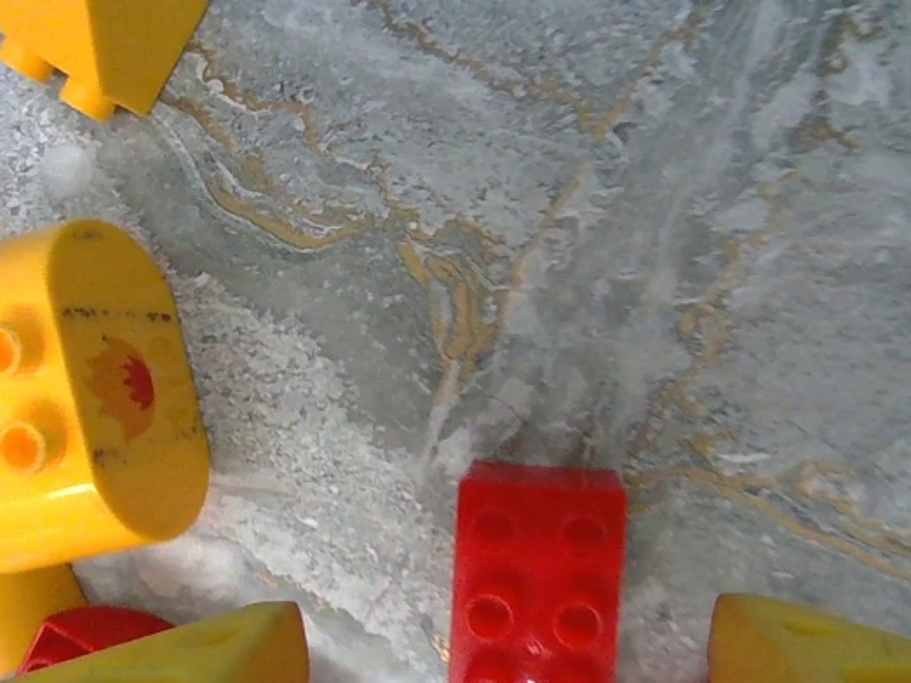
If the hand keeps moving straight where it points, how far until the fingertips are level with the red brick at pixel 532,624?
Around 0.025 m forward.
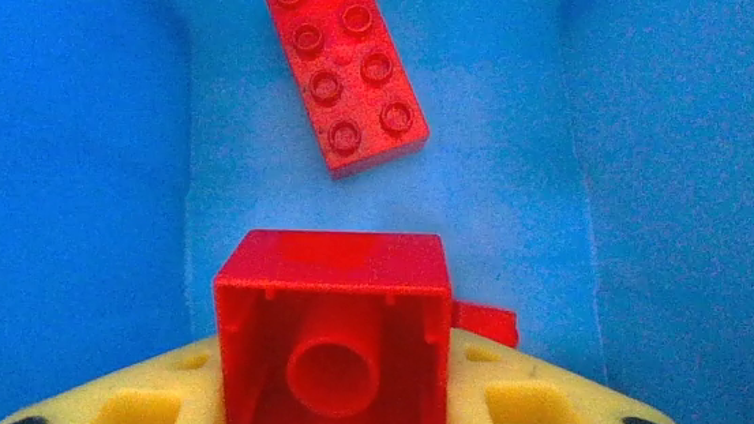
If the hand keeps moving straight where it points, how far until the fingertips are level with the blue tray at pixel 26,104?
Around 0.020 m forward.
